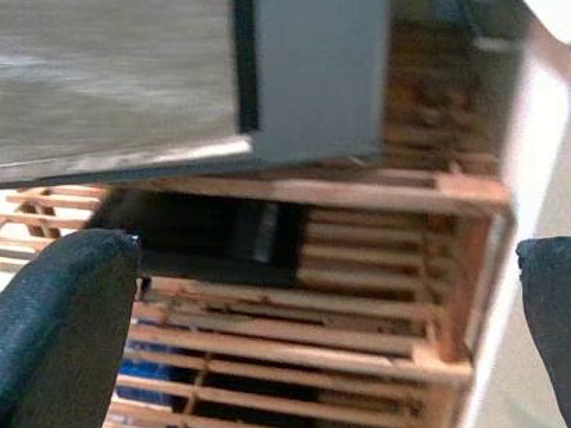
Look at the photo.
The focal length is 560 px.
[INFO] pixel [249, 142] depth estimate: 41.5 cm
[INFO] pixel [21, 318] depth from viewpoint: 6.7 cm
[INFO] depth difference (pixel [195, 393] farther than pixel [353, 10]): 35.7 cm
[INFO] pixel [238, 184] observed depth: 43.2 cm
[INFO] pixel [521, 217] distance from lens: 39.6 cm
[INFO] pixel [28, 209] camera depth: 80.4 cm
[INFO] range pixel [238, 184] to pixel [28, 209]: 49.8 cm
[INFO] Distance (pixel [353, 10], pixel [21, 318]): 32.9 cm
